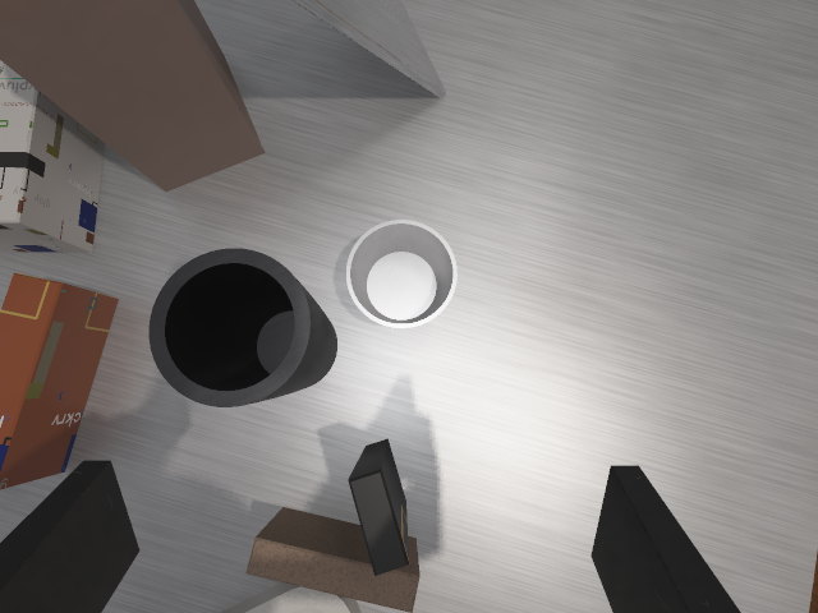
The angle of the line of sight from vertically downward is 9°.
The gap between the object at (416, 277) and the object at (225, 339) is 0.013m.
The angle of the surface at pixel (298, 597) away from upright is 90°.
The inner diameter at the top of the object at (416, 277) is 0.044m.
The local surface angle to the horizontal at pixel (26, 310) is 0°.
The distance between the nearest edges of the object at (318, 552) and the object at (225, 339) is 0.051m.
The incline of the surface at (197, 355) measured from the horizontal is 89°.
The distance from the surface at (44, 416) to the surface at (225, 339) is 0.087m.
